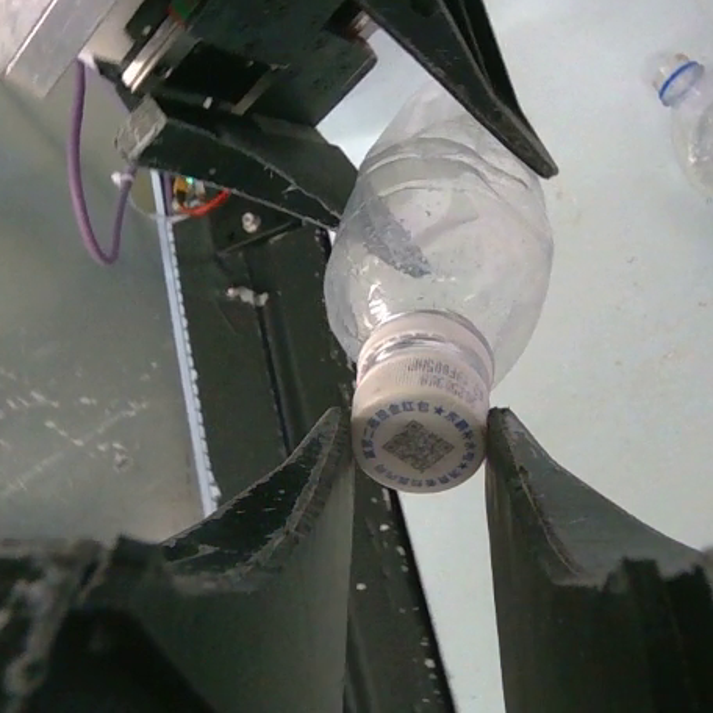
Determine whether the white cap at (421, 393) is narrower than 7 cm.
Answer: Yes
